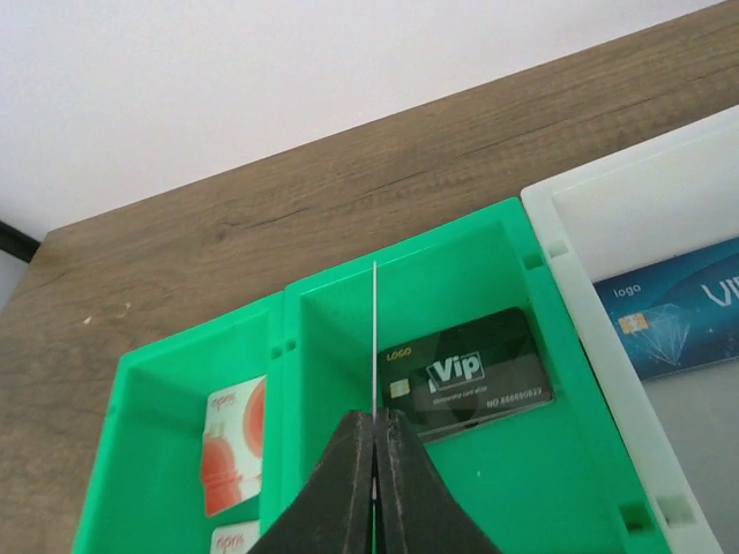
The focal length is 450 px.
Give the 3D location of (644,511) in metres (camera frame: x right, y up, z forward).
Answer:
(0.074, -0.063, 0.119)

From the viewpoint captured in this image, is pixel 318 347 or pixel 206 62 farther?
pixel 206 62

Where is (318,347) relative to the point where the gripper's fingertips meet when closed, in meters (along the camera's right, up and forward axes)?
(-0.025, 0.000, 0.124)

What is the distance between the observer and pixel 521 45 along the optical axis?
1.100ft

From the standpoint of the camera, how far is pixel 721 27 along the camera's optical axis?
28.5 centimetres

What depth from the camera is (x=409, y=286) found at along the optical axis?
0.223m

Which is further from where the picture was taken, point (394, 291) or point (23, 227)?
point (23, 227)

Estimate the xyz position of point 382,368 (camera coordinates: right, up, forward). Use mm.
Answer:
(9, -54, 264)

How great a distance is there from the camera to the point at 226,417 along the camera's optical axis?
0.285 metres

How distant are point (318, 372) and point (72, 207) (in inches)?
21.47

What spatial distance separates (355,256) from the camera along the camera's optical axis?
1.091ft

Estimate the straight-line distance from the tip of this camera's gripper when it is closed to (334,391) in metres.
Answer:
0.126

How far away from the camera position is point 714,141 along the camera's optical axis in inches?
6.61

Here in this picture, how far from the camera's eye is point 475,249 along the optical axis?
0.205m

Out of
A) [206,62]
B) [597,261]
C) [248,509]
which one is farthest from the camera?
[206,62]

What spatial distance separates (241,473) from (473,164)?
0.836 ft

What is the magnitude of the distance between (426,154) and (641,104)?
0.479ft

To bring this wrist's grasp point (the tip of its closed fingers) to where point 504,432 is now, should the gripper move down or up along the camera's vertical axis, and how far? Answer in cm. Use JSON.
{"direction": "down", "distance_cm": 4.2}

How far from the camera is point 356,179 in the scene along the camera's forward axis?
1.240 ft

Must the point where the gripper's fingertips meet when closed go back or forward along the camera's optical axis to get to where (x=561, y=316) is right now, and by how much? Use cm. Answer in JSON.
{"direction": "forward", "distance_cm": 6.2}

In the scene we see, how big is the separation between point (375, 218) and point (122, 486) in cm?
23.2

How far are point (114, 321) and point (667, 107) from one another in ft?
1.603

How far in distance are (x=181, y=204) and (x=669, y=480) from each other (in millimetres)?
492

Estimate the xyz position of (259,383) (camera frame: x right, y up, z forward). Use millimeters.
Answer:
(-69, -68, 286)

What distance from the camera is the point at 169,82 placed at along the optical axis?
1.303ft

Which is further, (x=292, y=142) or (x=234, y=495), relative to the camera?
(x=292, y=142)

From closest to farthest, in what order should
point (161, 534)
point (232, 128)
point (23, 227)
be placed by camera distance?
point (161, 534) → point (232, 128) → point (23, 227)
